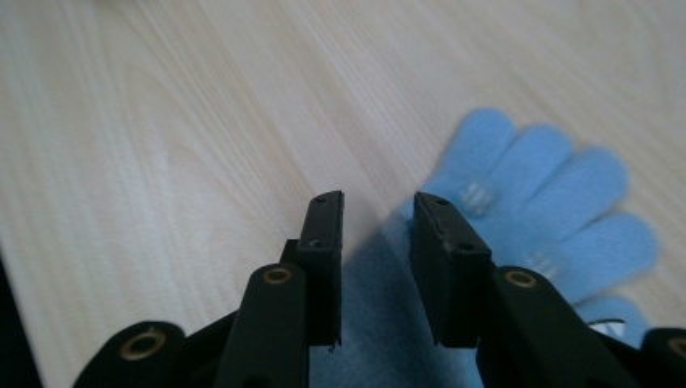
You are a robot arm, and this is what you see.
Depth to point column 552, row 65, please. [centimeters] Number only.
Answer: 13.8
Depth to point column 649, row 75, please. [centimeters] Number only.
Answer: 13.6
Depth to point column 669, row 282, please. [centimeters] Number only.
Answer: 11.5
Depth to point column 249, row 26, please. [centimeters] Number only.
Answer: 14.8
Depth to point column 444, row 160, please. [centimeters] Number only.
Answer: 12.9
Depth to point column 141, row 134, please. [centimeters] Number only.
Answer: 13.6
